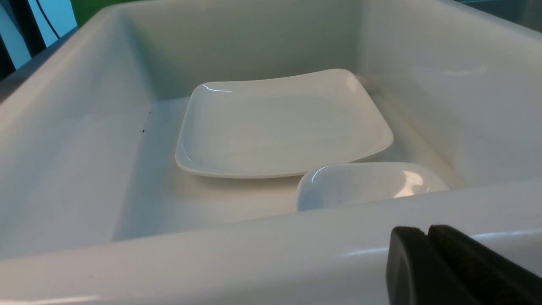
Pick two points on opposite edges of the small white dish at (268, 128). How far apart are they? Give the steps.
Actual size ≈ 26.0 cm
Edge pixels: (179, 136), (381, 115)
Size in the image = √((381 − 179)² + (136 − 115)²) = 203 px
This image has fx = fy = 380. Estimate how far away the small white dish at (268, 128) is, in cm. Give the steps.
Distance = focal length × actual size ÷ size in the image = 380 × 26.0 ÷ 203 = 48.7 cm
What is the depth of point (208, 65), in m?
0.575
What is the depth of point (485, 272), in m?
0.089
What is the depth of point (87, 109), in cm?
36.5
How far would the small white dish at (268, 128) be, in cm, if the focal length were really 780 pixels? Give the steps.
Distance = focal length × actual size ÷ size in the image = 780 × 26.0 ÷ 203 = 99.9 cm
